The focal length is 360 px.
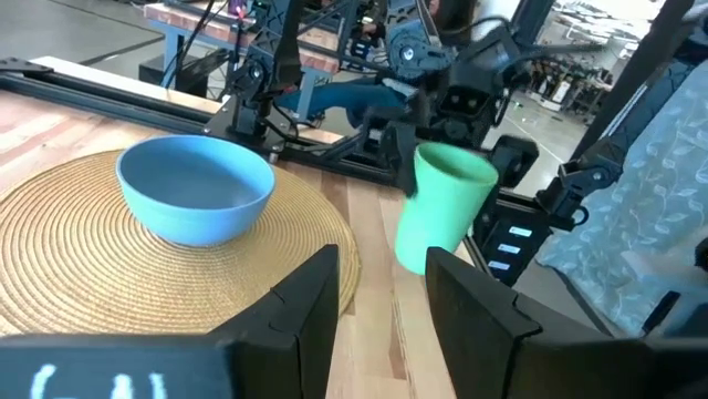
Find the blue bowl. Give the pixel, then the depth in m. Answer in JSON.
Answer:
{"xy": [197, 193], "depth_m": 0.420}

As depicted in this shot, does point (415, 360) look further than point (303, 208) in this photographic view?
No

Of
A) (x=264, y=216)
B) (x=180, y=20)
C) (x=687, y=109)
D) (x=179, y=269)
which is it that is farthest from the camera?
(x=687, y=109)

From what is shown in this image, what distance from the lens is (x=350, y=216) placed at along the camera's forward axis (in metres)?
0.521

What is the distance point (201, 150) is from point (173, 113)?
0.807 ft

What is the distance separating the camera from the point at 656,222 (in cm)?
163.8

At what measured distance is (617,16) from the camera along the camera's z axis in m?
3.460

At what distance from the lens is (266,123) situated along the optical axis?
0.578 m

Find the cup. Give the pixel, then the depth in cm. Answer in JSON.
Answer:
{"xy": [443, 211], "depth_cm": 32.6}

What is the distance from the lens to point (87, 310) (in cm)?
28.2

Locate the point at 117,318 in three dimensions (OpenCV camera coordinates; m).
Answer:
(-0.191, 0.093, 0.284)

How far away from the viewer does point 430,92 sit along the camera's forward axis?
16.29 inches

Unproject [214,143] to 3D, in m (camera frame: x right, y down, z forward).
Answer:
(-0.166, -0.069, 0.417)

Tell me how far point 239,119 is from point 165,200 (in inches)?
8.61

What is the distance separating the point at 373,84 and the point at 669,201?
4.860 feet

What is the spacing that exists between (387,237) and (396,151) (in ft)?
0.557

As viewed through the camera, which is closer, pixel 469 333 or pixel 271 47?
pixel 469 333

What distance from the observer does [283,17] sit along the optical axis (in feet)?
1.587

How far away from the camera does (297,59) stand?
0.543m
